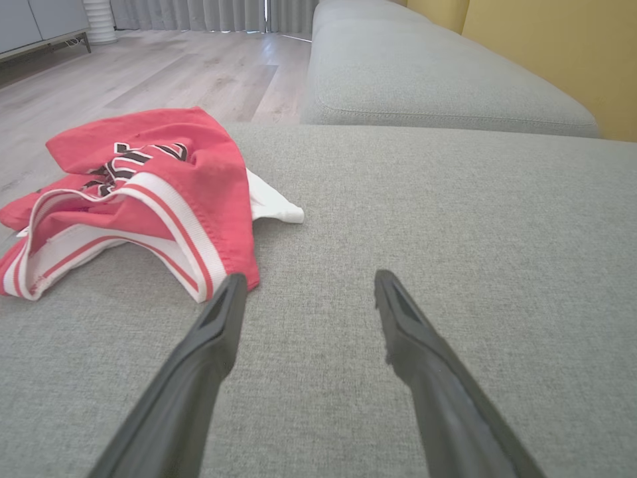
Input: I'd like to know the distance between the spot at 112,404 and the spot at 519,173. In millimeters, please. A rough figure will do. Leave out the unit.
Output: 352
Input: How far is it from the spot at 532,392 over to the spot at 608,403 (millimeters)? A rough figure will do. Leave out the unit.
Output: 37
Input: The spot at 519,173 vs the spot at 608,403, which is nearer the lens?
Output: spot at 608,403
Input: Checking: how far is the spot at 444,195 from my camera right now (millimeters)? A rough figure will do. Leave out the unit.
Output: 271
Input: Between the spot at 444,195 and the spot at 367,336, how far is it (millimeters)? A rough figure will do. Leave out the unit.
Output: 153
Input: Let me know the depth of the spot at 367,336. In millimeters, please. A rough figure will do. Leave out the unit.
Output: 173
Input: How far away from the viewer does the spot at 436,104 sit (millimeters)? A rough figure will do. Leave out the unit.
Output: 585
